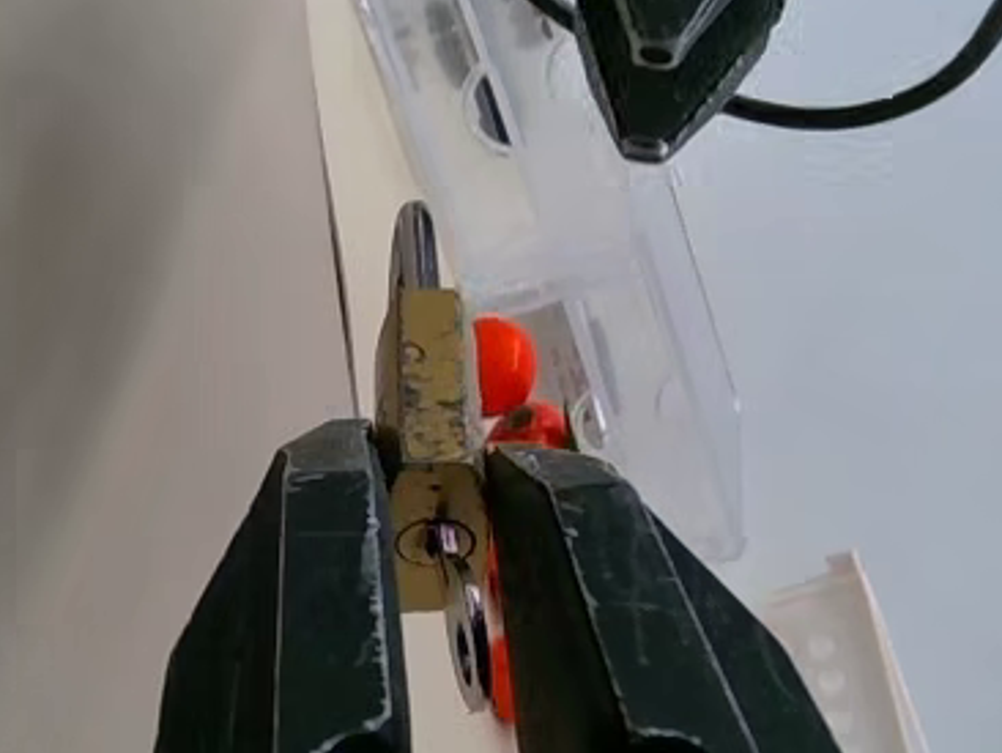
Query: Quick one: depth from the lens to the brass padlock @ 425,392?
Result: Maybe 10.3cm.
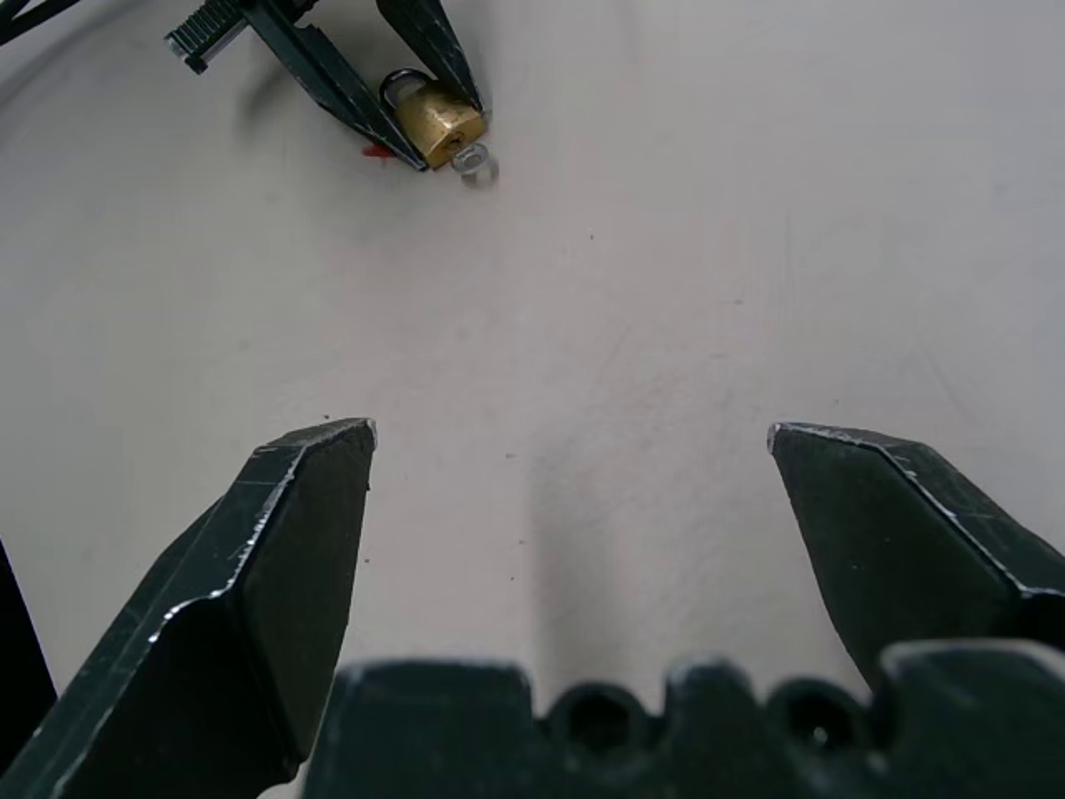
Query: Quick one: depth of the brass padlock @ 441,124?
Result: Maybe 20.3cm.
